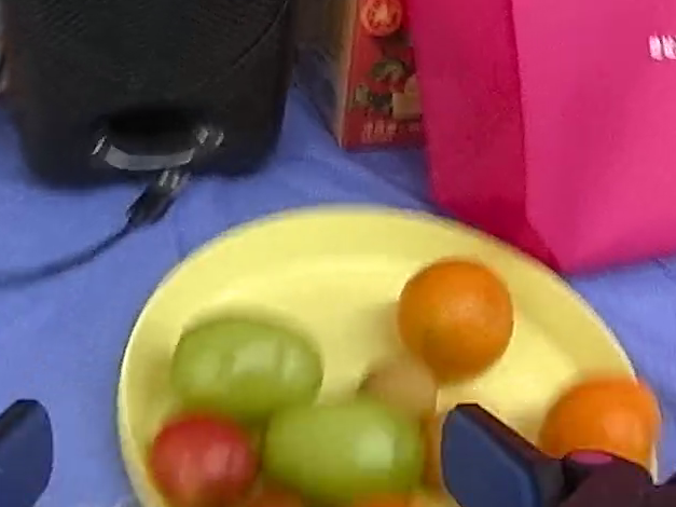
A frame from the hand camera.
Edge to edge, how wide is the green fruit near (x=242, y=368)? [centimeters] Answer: 3.2 cm
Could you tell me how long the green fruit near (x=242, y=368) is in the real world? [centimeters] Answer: 4.6 cm
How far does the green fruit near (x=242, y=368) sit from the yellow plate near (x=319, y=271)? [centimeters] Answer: 8.9 cm
